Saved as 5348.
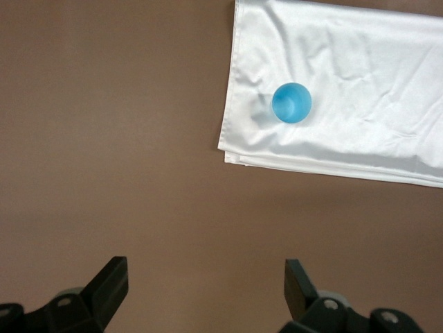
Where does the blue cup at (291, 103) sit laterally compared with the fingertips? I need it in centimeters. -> From here, 13.6 centimeters to the right.
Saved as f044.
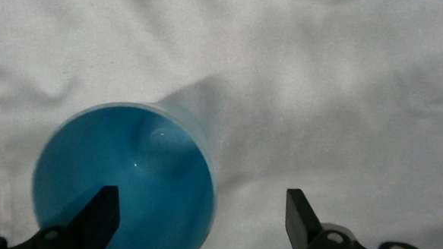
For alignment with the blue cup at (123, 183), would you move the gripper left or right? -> I'm going with left.
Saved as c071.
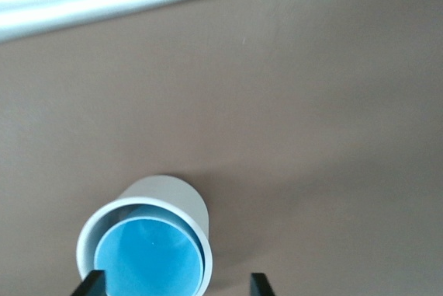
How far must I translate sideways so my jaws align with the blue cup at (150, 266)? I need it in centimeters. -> Close to 2.9 centimeters to the left.
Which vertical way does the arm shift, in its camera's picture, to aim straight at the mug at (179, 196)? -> Up in the wrist-cam view.
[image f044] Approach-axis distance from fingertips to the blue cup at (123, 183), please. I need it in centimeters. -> 1.8 centimeters along the approach axis.
